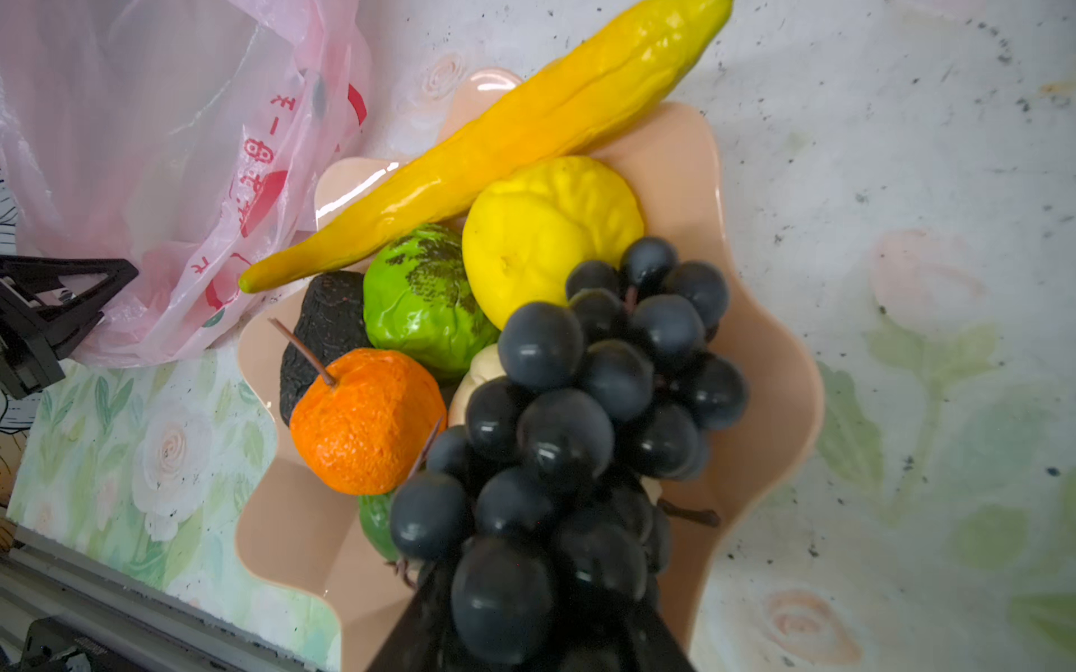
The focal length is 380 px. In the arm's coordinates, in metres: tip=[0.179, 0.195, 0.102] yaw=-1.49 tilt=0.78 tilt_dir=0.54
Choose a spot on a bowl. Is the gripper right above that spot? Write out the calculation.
Bowl: at (774, 407)
Going straight down, the gripper lands at: (603, 509)
Error right in the picture: about 0.064 m
Error up in the picture: about 0.039 m
Picture right, in the arm's axes = (cos(yaw), sin(yaw)) = (cos(-1.49), sin(-1.49)) = (0.081, -0.997)
Picture up, in the arm's axes = (-sin(yaw), cos(yaw)) = (0.997, 0.081)
Move = error right * picture right + error up * picture up = 0.064 * (0.081, -0.997) + 0.039 * (0.997, 0.081) = (0.044, -0.061) m
Target = tip + move = (0.179, 0.195) + (0.044, -0.061) = (0.223, 0.134) m
Length of the move = sqrt(0.044^2 + (-0.061)^2) = 0.075 m
Lined up (within 0.02 m)? 0.075 >= 0.02, so no
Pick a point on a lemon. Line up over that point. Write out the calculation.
Lemon: at (547, 233)
Going straight down, the gripper lands at: (603, 509)
Error right in the picture: about 0.003 m
Error up in the picture: about 0.093 m
Picture right, in the arm's axes = (cos(yaw), sin(yaw)) = (cos(-1.49), sin(-1.49)) = (0.081, -0.997)
Picture up, in the arm's axes = (-sin(yaw), cos(yaw)) = (0.997, 0.081)
Move = error right * picture right + error up * picture up = 0.003 * (0.081, -0.997) + 0.093 * (0.997, 0.081) = (0.093, 0.005) m
Target = tip + move = (0.179, 0.195) + (0.093, 0.005) = (0.272, 0.200) m
Length of the move = sqrt(0.093^2 + 0.005^2) = 0.093 m
Lined up already (within 0.02 m)? 0.093 >= 0.02, so no
